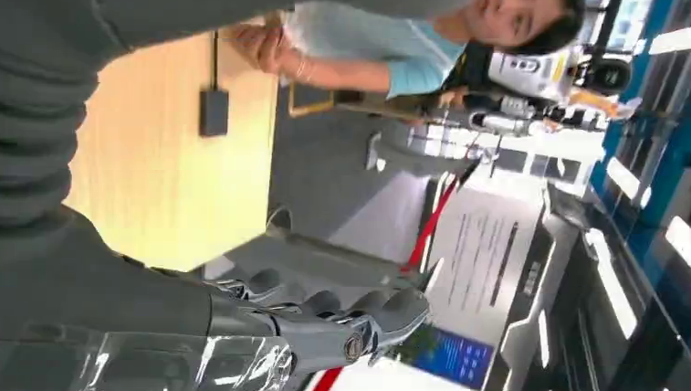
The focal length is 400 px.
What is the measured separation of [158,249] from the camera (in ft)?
1.755

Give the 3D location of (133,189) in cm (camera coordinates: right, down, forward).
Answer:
(-26.2, -0.7, 47.7)

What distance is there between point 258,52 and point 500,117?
1.713 m

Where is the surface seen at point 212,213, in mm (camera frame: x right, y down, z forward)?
(-215, 29, 628)

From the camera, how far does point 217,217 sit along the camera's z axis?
0.644 meters

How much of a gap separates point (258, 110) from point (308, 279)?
1062 millimetres

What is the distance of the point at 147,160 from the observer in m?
0.486

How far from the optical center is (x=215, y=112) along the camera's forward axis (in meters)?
0.573

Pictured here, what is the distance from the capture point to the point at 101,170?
1.411 feet

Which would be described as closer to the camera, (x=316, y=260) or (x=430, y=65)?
(x=430, y=65)

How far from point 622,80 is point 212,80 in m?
2.005

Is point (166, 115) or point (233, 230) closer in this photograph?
point (166, 115)

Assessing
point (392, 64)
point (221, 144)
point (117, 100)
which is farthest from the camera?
point (392, 64)

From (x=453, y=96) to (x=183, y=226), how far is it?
1899mm

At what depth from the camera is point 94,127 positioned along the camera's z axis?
1.349 ft

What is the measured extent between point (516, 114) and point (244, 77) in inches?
68.81

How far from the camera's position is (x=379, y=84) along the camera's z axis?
3.050 feet

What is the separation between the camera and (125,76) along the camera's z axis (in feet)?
1.416

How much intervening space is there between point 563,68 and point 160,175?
6.336 feet

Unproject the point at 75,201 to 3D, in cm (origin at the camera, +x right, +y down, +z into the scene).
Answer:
(-28.9, 0.6, 40.8)

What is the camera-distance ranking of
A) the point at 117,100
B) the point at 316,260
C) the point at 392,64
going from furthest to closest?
1. the point at 316,260
2. the point at 392,64
3. the point at 117,100

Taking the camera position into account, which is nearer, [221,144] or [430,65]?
[221,144]

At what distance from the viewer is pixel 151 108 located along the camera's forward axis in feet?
1.567
